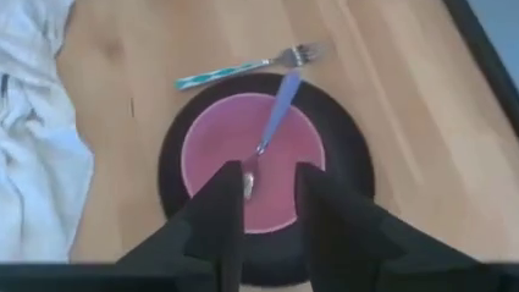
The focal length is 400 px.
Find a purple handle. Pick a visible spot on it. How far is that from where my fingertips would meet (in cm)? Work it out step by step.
Where the fingertips would meet: at (271, 189), depth: about 10.9 cm
Purple handle: at (290, 83), depth: about 43.1 cm
Forward = object depth - fingertip depth = 43.1 - 10.9 = 32.2 cm
Right of the fingertips: about 5.2 cm
Down from the fingertips: about -6.0 cm
Distance = sqrt(forward^2 + right^2 + down^2) = sqrt(32.2^2 + 5.2^2 + (-6.0)^2) = 33.2 cm
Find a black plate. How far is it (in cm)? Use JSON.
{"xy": [274, 262], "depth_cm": 42.8}
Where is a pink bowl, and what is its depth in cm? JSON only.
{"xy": [225, 130], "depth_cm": 46.6}
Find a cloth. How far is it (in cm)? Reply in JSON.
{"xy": [7, 154], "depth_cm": 46.2}
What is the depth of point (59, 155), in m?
0.478
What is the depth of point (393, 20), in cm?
58.1
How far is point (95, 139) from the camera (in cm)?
49.9
